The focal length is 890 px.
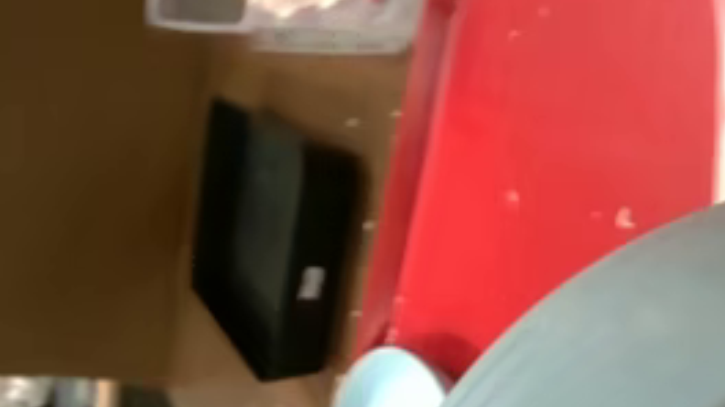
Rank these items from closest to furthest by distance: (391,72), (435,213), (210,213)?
(435,213)
(391,72)
(210,213)

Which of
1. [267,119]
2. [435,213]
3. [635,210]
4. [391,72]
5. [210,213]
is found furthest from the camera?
[210,213]

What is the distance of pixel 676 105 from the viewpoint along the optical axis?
349 mm

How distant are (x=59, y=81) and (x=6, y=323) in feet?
0.897

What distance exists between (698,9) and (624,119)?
0.052 meters

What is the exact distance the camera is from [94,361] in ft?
3.386

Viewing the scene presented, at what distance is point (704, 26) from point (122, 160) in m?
0.781

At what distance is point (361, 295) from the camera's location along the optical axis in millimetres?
600

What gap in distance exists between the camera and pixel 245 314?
0.772 metres

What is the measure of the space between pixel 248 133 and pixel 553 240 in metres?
0.431

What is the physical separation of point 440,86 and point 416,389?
173 mm

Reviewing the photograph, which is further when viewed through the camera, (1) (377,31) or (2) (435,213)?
(1) (377,31)

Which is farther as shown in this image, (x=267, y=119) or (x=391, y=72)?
(x=267, y=119)

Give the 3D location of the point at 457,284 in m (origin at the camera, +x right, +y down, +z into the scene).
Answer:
(0.051, 0.045, 0.484)

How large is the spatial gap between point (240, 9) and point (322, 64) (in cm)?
13.2

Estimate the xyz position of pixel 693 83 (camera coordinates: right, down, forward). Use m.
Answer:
(0.125, -0.044, 0.343)

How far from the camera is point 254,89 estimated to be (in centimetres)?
85.3

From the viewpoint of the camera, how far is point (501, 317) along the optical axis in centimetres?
44.0

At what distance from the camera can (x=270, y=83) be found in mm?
811

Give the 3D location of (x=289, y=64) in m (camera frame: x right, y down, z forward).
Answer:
(-0.062, -0.115, 0.768)

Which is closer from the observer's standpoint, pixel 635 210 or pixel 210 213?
pixel 635 210

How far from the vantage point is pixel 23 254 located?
981 millimetres

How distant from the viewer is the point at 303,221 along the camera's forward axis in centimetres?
61.0
